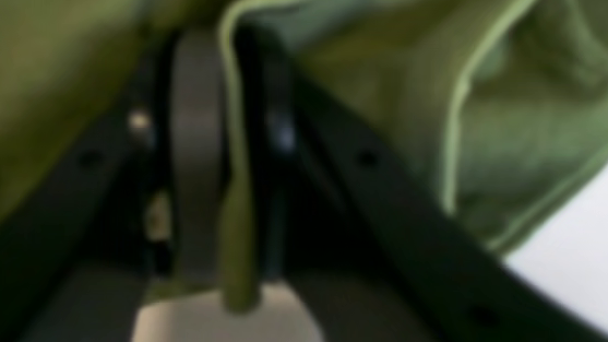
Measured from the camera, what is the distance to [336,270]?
8.3 cm

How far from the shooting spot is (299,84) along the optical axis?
0.325 ft

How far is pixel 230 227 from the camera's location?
0.098 metres

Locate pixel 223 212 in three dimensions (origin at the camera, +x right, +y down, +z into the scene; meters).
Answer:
(-0.013, 0.006, 0.097)

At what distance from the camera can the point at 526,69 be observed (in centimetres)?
11.6

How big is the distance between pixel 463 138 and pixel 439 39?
1.8cm

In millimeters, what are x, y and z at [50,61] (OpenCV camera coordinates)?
(-49, -21, 110)

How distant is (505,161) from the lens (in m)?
0.112

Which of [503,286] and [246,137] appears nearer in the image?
[503,286]

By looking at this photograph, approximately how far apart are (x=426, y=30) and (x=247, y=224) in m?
0.051

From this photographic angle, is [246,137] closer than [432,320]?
No

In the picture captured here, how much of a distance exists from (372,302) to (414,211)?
0.012 m

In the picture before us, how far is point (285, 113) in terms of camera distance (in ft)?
0.300

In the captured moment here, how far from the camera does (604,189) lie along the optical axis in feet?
0.407

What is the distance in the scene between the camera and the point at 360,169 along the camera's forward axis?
0.269 ft

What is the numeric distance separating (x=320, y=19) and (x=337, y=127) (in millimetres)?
33

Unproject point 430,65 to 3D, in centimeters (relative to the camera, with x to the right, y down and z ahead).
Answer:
(2.2, -1.9, 11.0)

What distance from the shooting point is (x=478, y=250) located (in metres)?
0.072

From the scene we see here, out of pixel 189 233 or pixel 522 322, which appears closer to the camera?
pixel 522 322
